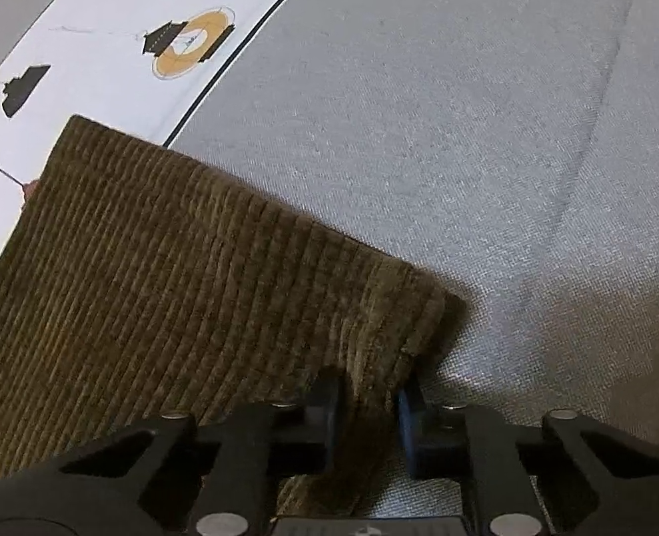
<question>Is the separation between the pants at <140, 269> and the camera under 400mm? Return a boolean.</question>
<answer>true</answer>
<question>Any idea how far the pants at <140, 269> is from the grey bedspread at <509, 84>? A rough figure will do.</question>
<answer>166mm</answer>
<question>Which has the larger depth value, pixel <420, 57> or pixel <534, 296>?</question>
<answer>pixel <420, 57></answer>
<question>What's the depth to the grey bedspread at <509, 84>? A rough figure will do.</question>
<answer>194mm</answer>
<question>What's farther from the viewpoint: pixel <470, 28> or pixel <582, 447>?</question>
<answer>pixel <470, 28></answer>
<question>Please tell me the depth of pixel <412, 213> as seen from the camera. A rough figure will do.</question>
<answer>187mm</answer>
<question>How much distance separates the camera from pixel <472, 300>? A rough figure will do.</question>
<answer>168mm</answer>
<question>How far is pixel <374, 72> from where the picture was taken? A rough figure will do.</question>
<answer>219mm</answer>
